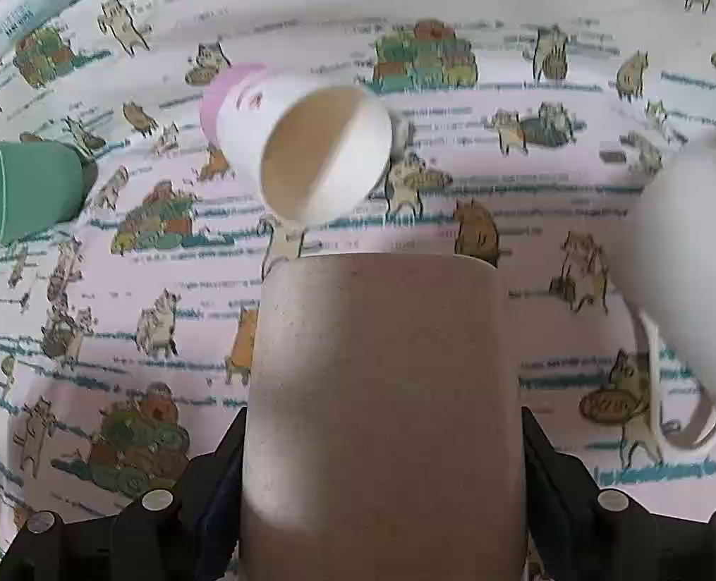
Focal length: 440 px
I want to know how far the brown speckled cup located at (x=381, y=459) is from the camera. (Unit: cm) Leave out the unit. 8.0
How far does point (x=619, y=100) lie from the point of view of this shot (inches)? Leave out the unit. 9.9
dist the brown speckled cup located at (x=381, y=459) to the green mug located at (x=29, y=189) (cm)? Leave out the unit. 38.0
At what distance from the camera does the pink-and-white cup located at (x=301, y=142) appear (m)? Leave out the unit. 0.237
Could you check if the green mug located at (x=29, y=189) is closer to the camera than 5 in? no
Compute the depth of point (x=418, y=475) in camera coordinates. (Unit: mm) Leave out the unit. 77
